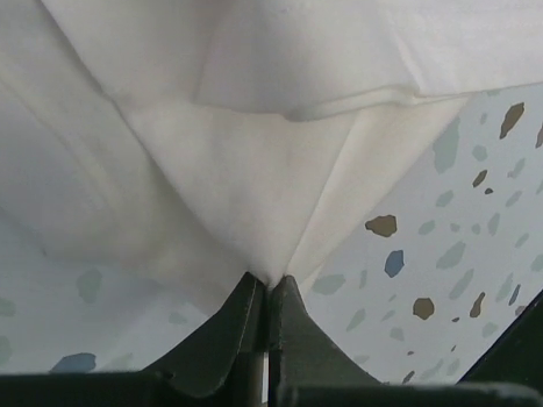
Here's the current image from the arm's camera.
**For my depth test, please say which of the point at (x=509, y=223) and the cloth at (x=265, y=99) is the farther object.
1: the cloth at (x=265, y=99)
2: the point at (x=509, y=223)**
2

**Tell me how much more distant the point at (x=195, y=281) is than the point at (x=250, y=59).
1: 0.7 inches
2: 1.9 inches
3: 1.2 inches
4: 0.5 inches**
3

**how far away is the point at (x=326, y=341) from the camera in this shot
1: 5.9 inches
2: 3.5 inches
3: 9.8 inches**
2

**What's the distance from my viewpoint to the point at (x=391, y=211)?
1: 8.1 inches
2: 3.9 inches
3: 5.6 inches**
1

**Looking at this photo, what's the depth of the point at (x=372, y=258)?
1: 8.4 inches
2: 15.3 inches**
1

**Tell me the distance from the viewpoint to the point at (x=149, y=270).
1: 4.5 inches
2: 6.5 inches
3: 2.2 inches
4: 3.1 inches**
2

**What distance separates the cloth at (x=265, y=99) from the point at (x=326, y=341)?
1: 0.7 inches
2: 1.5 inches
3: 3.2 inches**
3

